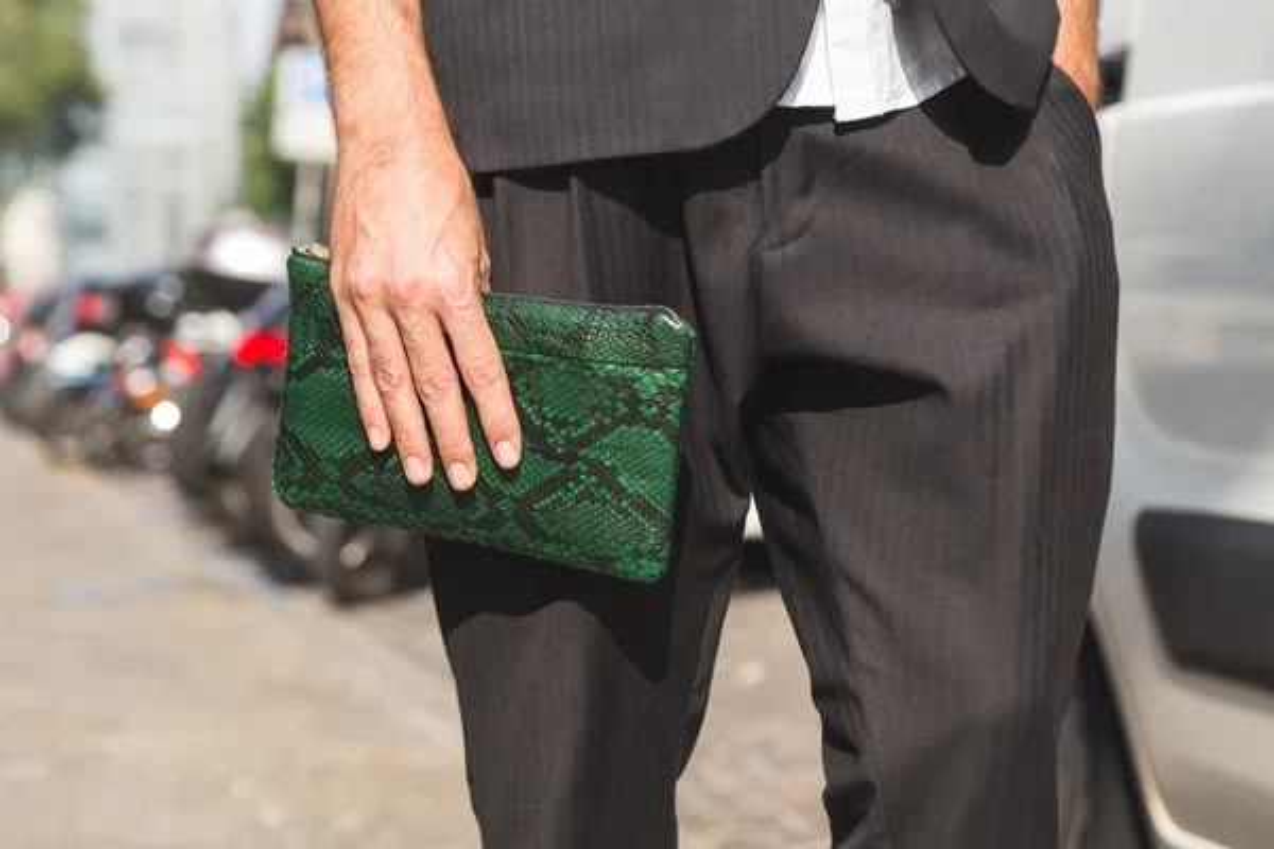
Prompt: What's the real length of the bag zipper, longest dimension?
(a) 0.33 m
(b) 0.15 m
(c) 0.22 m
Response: c

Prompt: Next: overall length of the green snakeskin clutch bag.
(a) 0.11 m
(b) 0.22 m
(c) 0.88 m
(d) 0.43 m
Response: b

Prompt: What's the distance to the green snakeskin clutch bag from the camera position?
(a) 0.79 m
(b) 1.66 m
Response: b

